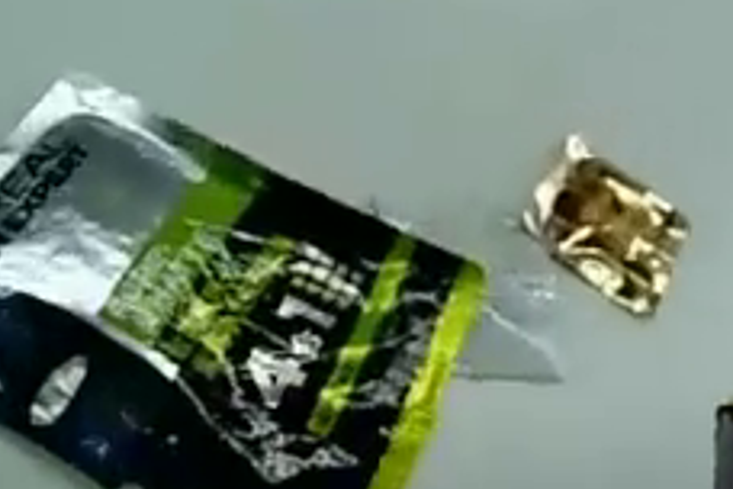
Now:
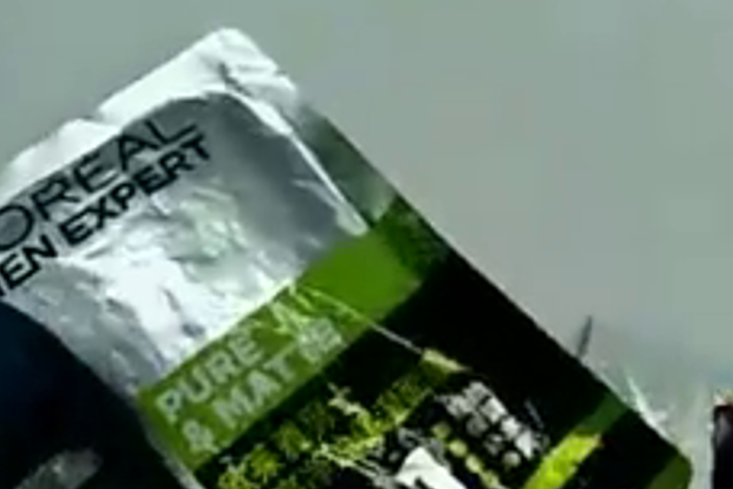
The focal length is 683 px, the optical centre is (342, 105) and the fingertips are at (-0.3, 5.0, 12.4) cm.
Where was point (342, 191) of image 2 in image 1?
[184, 156]
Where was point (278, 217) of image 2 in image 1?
[145, 181]
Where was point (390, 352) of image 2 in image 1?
[245, 245]
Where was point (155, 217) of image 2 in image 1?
[66, 199]
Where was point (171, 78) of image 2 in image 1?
[46, 112]
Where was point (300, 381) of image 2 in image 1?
[195, 273]
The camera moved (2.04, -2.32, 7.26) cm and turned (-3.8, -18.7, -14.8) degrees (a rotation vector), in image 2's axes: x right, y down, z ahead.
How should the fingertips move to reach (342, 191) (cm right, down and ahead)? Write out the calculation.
Same point in image 1: (184, 156)
Lens distortion: small
Without the rotation = (184, 156) rotated by (3.8, 18.7, 14.8) degrees = (406, 97)
Shift in y = 97 - 191 = -94 px
Pixels from centre = 97 - 105 = -8 px
Depth = (focal length * move down - pixels from centre * move ahead) / shift = (683 * (-2.32) - (-8) * 7.26) / (-94) = (-1584.56 - (-58.08)) / (-94) = -1526.48 / (-94) = 16.2 cm
Right of the camera = (x - centre x) * depth / focal length = (342 - 342) * 16.2 / 683 = 0.0 cm
Down from the camera = (y - centre y) * depth / focal length = (191 - 105) * 16.2 / 683 = 2.0 cm
From the fingertips = (right, down, depth) - fingertips = (0.0, 2.0, 16.2) - (-0.3, 5.0, 12.4) = (0.3, -3.0, 3.8) cm
If I closed now, would that point be between the fingertips? no
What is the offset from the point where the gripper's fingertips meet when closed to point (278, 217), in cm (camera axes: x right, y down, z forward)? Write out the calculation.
Same point in image 1: (145, 181)
Lens distortion: small
Without the rotation = (145, 181) rotated by (3.8, 18.7, 14.8) degrees = (365, 111)
Shift in y = 111 - 217 = -106 px
Pixels from centre = 111 - 105 = 6 px
Depth = (focal length * move down - pixels from centre * move ahead) / shift = (683 * (-2.32) - 6 * 7.26) / (-106) = (-1584.56 - 43.56) / (-106) = -1628.12 / (-106) = 15.4 cm
Right of the camera = (x - centre x) * depth / focal length = (278 - 342) * 15.4 / 683 = -1.4 cm
Down from the camera = (y - centre y) * depth / focal length = (217 - 105) * 15.4 / 683 = 2.5 cm
From the fingertips = (right, down, depth) - fingertips = (-1.4, 2.5, 15.4) - (-0.3, 5.0, 12.4) = (-1.1, -2.5, 3.0) cm
If I closed now, would that point be between the fingertips? no
